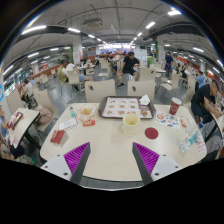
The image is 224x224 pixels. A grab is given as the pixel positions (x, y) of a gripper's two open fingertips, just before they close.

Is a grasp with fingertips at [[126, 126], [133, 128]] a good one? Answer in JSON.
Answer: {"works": false, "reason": "too_narrow"}

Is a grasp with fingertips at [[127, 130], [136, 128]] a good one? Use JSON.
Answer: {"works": false, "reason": "finger_hits_object"}

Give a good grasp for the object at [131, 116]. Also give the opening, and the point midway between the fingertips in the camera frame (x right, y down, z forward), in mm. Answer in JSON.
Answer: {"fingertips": [[121, 125], [138, 128]], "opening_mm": 90, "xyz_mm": [92, 83, 443]}

